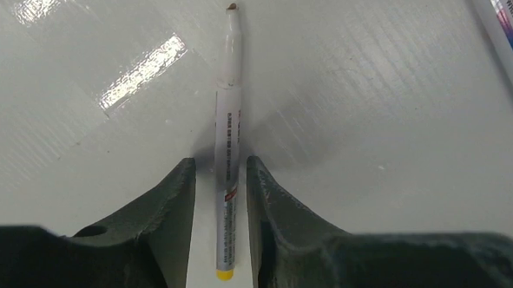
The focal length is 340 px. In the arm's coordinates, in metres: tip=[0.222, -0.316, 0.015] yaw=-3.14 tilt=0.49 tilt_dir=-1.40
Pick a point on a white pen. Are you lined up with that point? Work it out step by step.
White pen: at (228, 94)
Spot straight below the gripper: (220, 163)
Gap right in the picture ~ 0.003 m
Gap up in the picture ~ 0.031 m
Picture right, in the arm's axes = (cos(yaw), sin(yaw)) = (cos(-3.14), sin(-3.14)) = (-1.000, -0.002)
Picture up, in the arm's axes = (-sin(yaw), cos(yaw)) = (0.002, -1.000)
Move = gap right * picture right + gap up * picture up = 0.003 * (-1.000, -0.002) + 0.031 * (0.002, -1.000) = (-0.003, -0.031) m
Goal = tip + move = (0.222, -0.316) + (-0.003, -0.031) = (0.219, -0.347) m
Distance to move = sqrt((-0.003)**2 + (-0.031)**2) = 0.031 m
Lined up (within 0.02 m)? 0.031 >= 0.02, so no
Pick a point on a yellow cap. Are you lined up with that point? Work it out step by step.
Yellow cap: at (224, 275)
Spot straight below the gripper: (220, 163)
Gap right in the picture ~ 0.002 m
Gap up in the picture ~ -0.057 m
Picture right, in the arm's axes = (cos(yaw), sin(yaw)) = (cos(-3.14), sin(-3.14)) = (-1.000, -0.002)
Picture up, in the arm's axes = (-sin(yaw), cos(yaw)) = (0.002, -1.000)
Move = gap right * picture right + gap up * picture up = 0.002 * (-1.000, -0.002) + (-0.057) * (0.002, -1.000) = (-0.002, 0.057) m
Goal = tip + move = (0.222, -0.316) + (-0.002, 0.057) = (0.220, -0.259) m
Distance to move = sqrt((-0.002)**2 + 0.057**2) = 0.057 m
Lined up (within 0.02 m)? 0.057 >= 0.02, so no
